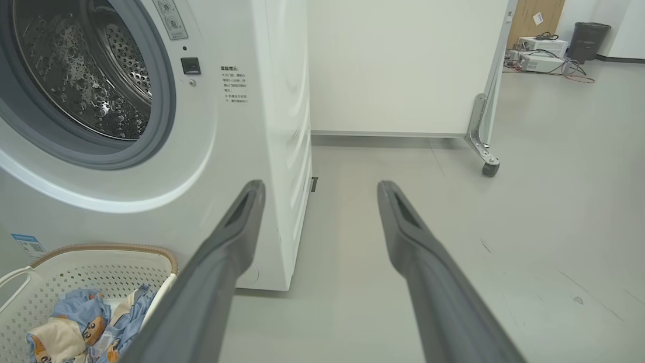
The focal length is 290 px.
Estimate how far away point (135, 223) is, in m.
0.50
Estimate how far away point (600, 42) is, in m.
2.24
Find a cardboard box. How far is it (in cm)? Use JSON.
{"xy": [538, 6], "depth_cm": 244.2}
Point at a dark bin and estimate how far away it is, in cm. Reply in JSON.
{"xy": [588, 40], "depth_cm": 225.2}
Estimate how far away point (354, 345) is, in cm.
50.7
